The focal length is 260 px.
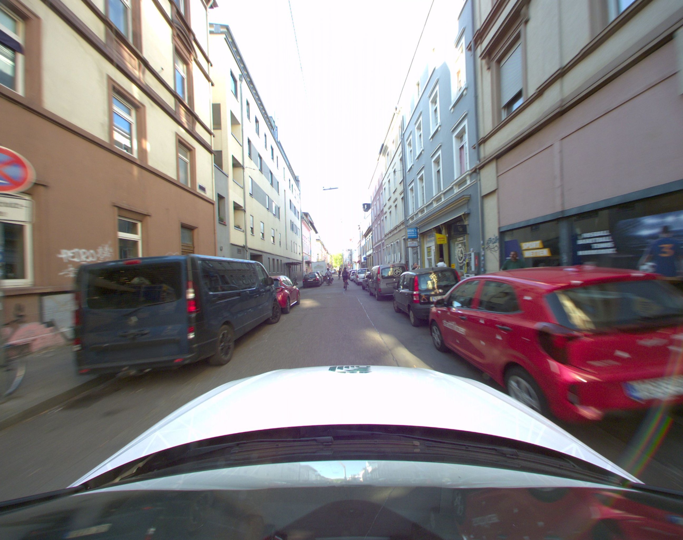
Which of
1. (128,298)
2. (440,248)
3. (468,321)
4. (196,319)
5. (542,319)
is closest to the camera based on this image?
(542,319)

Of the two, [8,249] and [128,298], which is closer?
[128,298]

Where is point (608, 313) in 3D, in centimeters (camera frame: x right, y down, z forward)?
(236, 40, 230)

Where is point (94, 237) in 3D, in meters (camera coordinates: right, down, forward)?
(-6.48, -0.78, 6.58)

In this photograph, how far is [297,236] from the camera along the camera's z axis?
40.2 metres

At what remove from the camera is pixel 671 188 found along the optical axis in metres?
4.13

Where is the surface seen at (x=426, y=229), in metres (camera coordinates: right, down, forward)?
(4.78, -2.29, 15.21)

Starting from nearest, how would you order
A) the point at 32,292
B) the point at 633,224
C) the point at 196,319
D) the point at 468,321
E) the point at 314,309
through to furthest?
the point at 468,321 → the point at 196,319 → the point at 633,224 → the point at 32,292 → the point at 314,309

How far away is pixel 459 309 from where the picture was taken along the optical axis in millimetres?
3832

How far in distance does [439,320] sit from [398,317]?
3574 mm

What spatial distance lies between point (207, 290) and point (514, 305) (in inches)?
166

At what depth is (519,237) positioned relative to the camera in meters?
8.52

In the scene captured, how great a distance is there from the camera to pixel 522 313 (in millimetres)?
2578

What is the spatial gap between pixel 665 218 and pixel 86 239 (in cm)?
1205

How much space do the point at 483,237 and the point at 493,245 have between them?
62cm

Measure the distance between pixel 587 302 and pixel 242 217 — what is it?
58.7 ft

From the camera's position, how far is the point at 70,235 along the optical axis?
5988mm

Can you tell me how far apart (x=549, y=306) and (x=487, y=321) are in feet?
2.47

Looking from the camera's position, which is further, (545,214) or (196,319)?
(545,214)

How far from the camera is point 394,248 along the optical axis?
24857 mm

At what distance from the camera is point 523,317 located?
255 cm

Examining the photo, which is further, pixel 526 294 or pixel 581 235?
pixel 581 235

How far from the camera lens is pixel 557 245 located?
6448 mm
